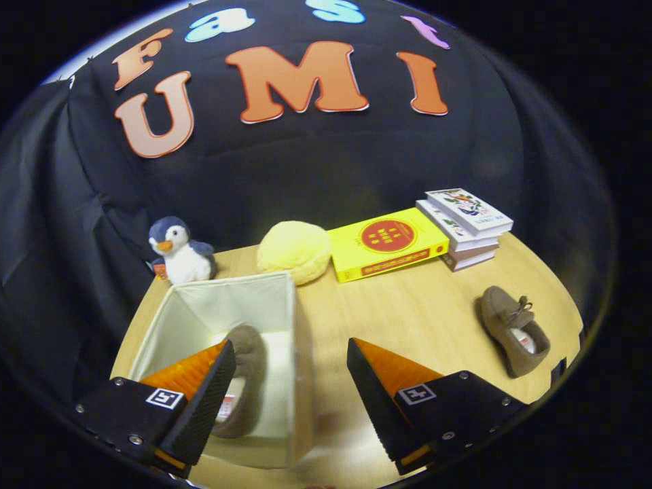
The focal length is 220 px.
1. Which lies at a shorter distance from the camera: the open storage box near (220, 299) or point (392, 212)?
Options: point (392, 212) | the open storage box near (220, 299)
the open storage box near (220, 299)
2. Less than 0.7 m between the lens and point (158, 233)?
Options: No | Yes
Yes
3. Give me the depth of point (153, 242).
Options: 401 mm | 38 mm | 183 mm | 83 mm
401 mm
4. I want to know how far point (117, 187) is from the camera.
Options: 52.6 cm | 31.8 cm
52.6 cm
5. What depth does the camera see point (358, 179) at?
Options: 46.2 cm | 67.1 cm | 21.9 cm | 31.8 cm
67.1 cm
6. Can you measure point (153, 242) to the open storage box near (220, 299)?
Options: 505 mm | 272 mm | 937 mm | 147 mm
272 mm
